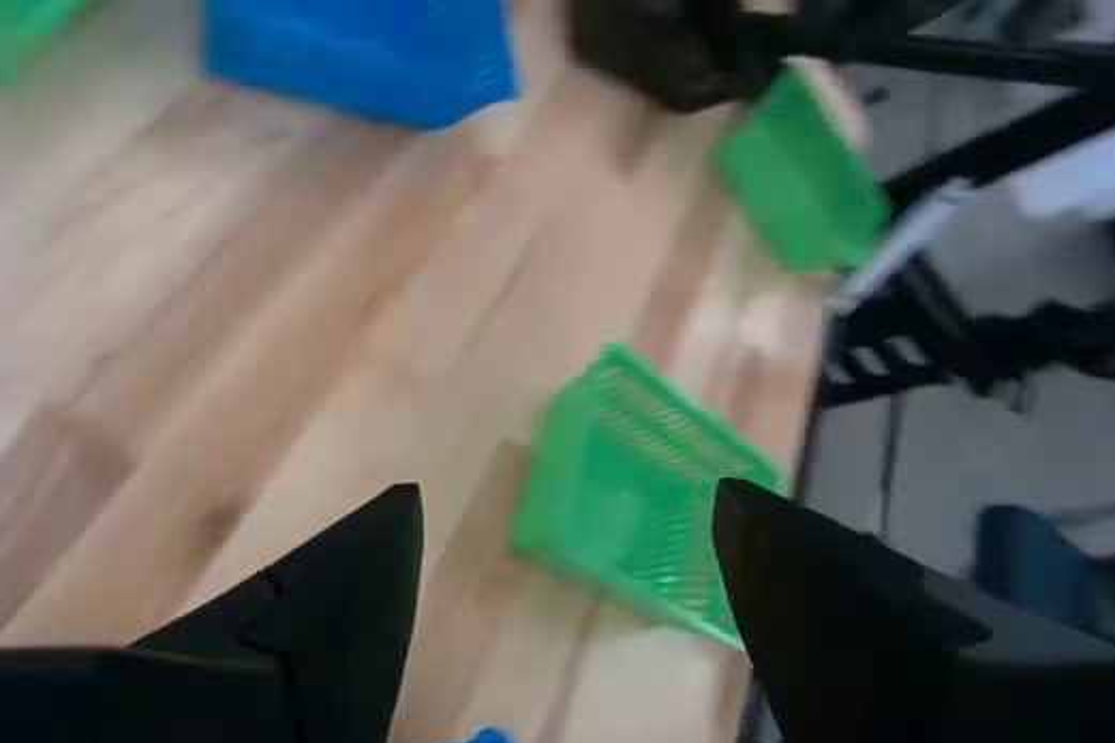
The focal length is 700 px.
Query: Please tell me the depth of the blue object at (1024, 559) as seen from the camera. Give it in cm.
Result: 162.1cm or so.
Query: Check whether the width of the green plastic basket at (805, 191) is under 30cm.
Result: yes
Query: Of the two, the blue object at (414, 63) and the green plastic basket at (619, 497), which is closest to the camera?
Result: The blue object is nearer the lens.
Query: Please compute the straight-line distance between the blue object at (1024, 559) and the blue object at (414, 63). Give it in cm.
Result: About 189.7cm, straight-line.
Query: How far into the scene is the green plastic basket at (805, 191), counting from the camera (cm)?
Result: It's 56.5cm away.
